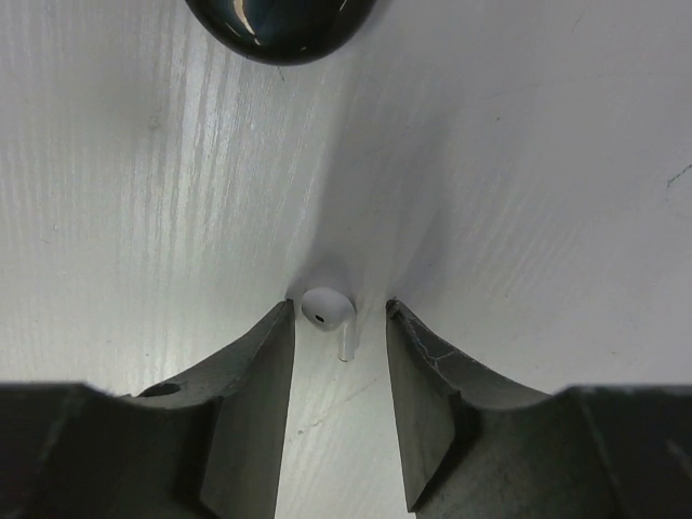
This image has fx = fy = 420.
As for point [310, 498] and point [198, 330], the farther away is point [310, 498].
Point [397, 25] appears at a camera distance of 11.1 cm.
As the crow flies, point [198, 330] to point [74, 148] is 7.2 cm.
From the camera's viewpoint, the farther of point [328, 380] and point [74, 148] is point [328, 380].
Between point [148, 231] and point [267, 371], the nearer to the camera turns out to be point [267, 371].
